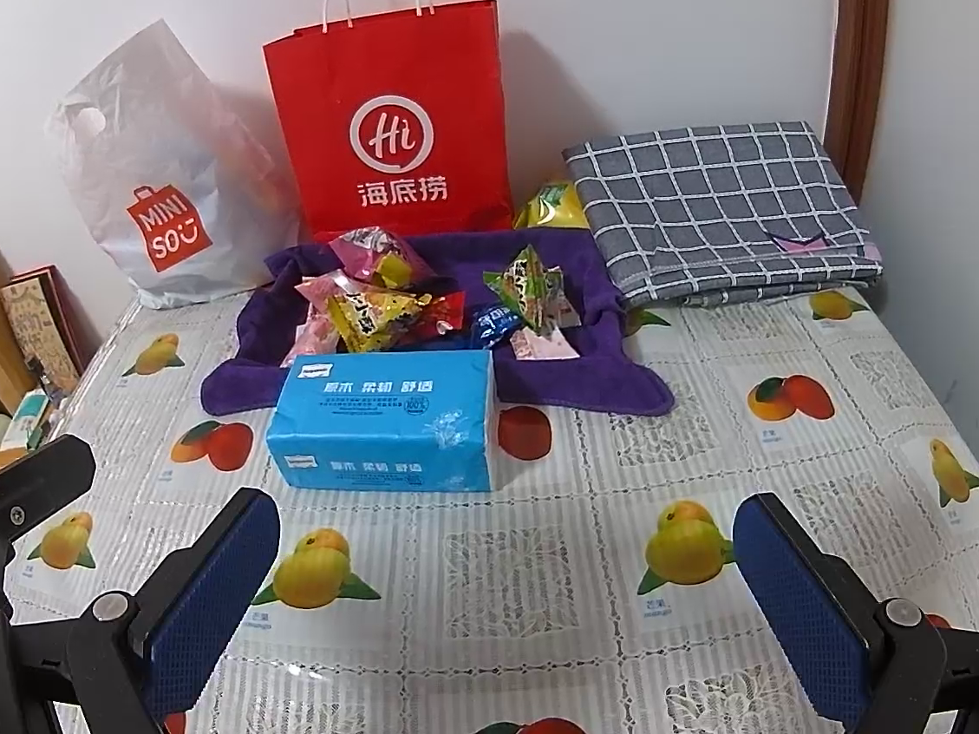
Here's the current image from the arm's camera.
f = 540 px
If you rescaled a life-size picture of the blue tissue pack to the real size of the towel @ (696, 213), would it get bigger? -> yes
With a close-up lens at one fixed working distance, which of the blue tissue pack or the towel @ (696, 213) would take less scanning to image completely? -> the blue tissue pack
